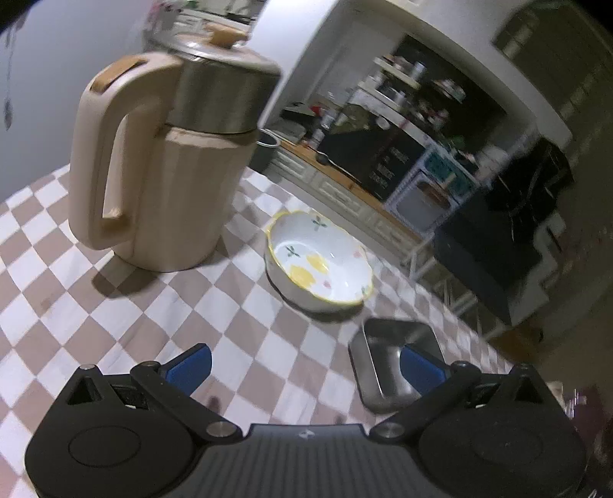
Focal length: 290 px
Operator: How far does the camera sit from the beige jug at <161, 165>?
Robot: ~180mm
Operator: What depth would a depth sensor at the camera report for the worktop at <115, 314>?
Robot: ~218mm
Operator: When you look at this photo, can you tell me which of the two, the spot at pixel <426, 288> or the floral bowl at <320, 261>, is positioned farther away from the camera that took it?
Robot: the spot at pixel <426, 288>
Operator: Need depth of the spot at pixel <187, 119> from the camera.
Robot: ~168mm
